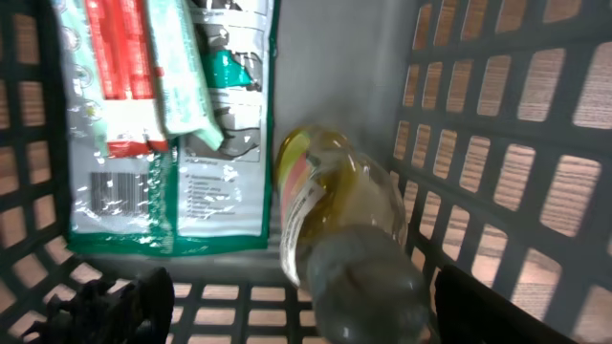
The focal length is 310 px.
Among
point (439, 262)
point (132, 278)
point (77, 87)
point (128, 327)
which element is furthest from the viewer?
point (132, 278)

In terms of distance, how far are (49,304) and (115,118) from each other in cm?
12.1

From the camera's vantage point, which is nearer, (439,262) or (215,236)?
(439,262)

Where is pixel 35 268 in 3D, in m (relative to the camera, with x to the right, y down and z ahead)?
(-0.167, 0.059, 0.189)

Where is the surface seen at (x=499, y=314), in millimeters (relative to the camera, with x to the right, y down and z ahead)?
(43, 32, 69)

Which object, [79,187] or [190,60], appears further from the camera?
[79,187]

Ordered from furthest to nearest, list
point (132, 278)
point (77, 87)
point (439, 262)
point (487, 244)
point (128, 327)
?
point (132, 278) → point (77, 87) → point (439, 262) → point (487, 244) → point (128, 327)

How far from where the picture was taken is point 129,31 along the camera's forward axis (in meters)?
0.157

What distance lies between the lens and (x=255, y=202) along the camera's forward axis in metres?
0.226

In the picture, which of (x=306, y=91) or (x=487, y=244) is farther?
(x=306, y=91)

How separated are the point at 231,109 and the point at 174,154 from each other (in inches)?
1.96

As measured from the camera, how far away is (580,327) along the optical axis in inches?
3.89

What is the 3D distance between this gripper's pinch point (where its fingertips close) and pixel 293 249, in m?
0.014

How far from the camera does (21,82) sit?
172 mm

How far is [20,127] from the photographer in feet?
0.574

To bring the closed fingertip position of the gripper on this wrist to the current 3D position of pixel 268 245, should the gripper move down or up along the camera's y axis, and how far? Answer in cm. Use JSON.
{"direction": "down", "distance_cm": 2.2}

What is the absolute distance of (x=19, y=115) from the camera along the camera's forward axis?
0.173 meters

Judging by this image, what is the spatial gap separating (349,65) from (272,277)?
0.555 ft

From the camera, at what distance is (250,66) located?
199 millimetres

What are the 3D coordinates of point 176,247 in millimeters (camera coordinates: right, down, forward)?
(-96, 55, 226)

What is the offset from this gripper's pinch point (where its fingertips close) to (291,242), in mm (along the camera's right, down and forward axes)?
(-5, -9, 13)

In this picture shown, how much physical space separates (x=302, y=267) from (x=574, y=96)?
10.8 cm

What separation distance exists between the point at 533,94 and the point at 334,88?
12.2cm

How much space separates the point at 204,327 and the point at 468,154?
18.6cm

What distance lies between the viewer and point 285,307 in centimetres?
22.2

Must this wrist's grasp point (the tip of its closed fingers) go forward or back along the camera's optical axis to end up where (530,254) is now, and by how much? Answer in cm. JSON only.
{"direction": "forward", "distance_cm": 2.0}

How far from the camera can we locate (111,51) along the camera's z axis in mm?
159
